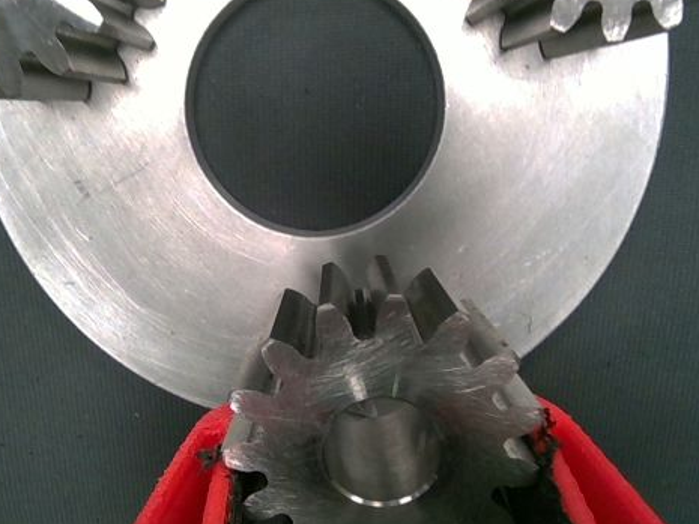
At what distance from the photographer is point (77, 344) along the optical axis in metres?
0.13

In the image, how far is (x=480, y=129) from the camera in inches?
4.57

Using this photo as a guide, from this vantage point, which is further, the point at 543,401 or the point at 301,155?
the point at 301,155

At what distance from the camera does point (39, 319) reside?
130mm

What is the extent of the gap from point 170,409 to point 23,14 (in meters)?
0.09

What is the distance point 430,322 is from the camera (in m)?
0.07

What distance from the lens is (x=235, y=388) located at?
2.83 inches

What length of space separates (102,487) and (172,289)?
0.197ft

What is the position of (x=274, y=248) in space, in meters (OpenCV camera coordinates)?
(-0.016, -0.003, 0.121)

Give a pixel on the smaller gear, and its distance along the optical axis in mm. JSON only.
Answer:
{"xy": [385, 454], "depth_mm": 81}

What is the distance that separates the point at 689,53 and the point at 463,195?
0.182ft

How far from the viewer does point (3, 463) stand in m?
0.14

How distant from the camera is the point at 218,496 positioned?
0.07 meters

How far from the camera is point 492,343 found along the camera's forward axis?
0.245 feet

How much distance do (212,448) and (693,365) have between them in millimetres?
118

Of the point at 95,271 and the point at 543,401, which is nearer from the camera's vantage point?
the point at 543,401

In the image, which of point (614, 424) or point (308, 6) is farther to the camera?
point (614, 424)

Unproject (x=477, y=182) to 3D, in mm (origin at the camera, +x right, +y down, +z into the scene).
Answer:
(26, -16, 119)
